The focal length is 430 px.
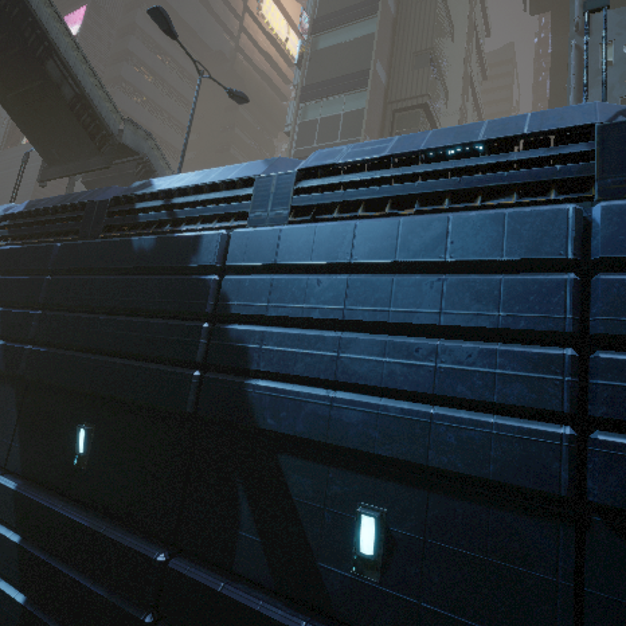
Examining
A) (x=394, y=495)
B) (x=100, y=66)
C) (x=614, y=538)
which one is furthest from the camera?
(x=100, y=66)

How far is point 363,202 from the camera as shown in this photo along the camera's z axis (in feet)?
25.3

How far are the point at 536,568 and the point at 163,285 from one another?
7800 millimetres

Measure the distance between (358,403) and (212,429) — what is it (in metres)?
2.97

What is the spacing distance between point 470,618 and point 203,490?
4.50 meters

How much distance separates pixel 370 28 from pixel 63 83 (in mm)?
22629

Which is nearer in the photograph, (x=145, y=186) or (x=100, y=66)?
(x=145, y=186)

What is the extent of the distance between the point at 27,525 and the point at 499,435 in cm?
989

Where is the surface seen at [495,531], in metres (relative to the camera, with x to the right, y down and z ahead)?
(2.22, 2.66, 5.37)

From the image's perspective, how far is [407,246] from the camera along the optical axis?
6.51m

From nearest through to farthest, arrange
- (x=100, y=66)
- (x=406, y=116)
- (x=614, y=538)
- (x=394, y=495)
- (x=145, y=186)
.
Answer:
(x=614, y=538), (x=394, y=495), (x=145, y=186), (x=406, y=116), (x=100, y=66)

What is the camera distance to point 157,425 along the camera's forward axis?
8.49 meters

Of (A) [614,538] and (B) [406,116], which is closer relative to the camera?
(A) [614,538]

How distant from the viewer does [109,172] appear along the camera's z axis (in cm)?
2025

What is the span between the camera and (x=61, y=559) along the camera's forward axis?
29.0 ft

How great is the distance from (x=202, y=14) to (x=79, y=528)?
5430 cm

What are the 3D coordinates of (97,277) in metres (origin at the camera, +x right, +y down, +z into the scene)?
(-5.18, -0.87, 10.26)

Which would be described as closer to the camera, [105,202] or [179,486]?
[179,486]

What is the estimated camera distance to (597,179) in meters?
5.84

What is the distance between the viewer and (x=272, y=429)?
6968 mm

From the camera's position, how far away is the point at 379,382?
247 inches

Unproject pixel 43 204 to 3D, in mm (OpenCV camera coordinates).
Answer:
(-8706, -3507, 13701)

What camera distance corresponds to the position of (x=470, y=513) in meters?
5.53
